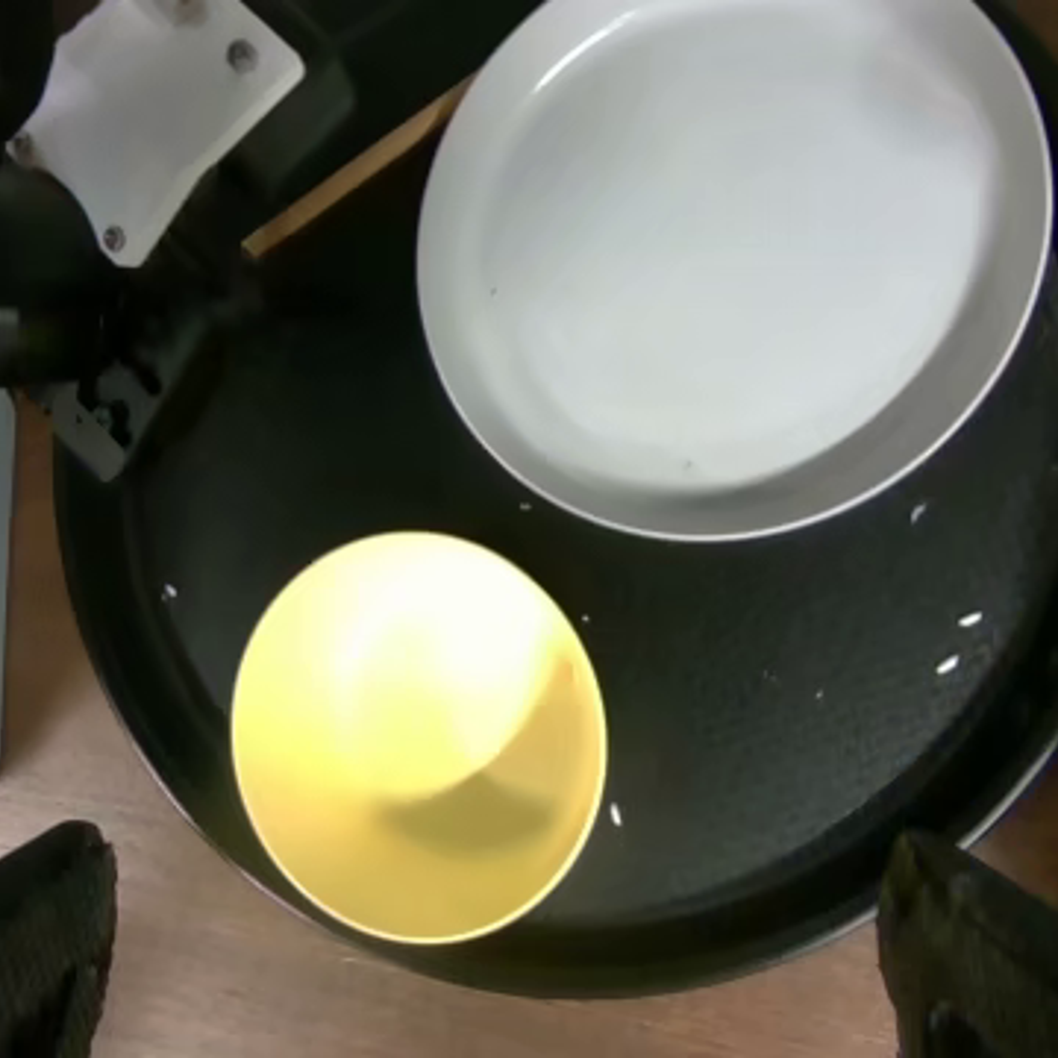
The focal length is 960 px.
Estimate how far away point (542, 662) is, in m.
0.305
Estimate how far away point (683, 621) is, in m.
0.303
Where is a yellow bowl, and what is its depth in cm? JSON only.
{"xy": [418, 703], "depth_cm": 32.0}
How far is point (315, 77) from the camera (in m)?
0.249
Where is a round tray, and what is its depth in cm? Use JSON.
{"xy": [830, 718], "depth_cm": 28.8}
